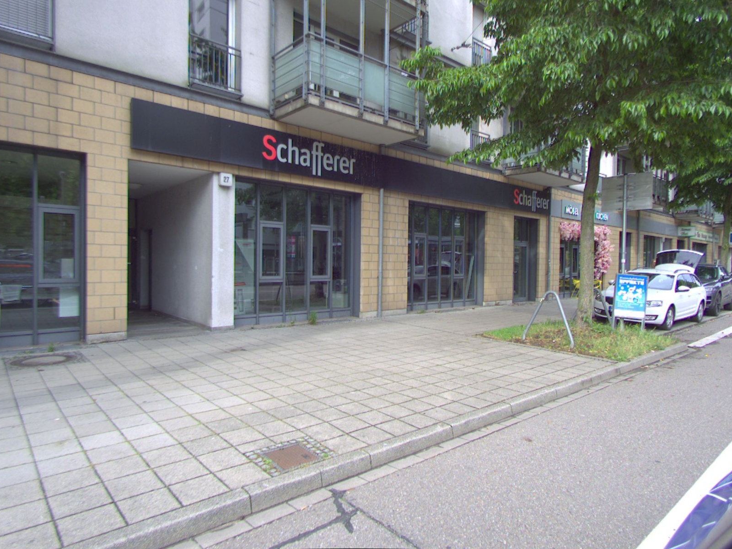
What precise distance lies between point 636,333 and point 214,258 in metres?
7.93

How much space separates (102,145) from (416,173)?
24.2 ft

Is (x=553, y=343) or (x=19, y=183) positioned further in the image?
(x=19, y=183)

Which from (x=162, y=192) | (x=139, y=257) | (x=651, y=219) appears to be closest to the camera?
(x=162, y=192)

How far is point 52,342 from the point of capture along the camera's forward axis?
670 centimetres

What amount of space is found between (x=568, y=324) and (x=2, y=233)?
11.8 meters

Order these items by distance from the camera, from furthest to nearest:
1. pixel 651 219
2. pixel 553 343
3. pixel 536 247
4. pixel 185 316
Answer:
pixel 651 219, pixel 536 247, pixel 185 316, pixel 553 343

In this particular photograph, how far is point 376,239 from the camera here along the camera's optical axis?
1141 cm

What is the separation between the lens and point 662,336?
9.33 meters

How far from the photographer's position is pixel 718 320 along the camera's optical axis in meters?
13.6

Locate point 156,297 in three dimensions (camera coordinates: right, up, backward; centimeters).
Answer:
(-525, -55, -1129)

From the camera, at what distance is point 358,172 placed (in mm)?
10643

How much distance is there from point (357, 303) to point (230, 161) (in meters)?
4.55

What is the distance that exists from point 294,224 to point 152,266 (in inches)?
344

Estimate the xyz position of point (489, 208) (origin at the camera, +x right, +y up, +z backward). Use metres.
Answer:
(3.94, 2.03, -14.61)

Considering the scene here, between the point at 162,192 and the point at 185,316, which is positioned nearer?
the point at 185,316

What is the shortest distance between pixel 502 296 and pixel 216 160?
10383 millimetres

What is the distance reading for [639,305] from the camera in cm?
969

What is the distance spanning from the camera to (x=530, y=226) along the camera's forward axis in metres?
17.1

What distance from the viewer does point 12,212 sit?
8.95 meters

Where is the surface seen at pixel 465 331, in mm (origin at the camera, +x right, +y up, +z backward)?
(2069, -1126, -9486)

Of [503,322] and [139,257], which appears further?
[139,257]

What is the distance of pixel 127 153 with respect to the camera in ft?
24.7
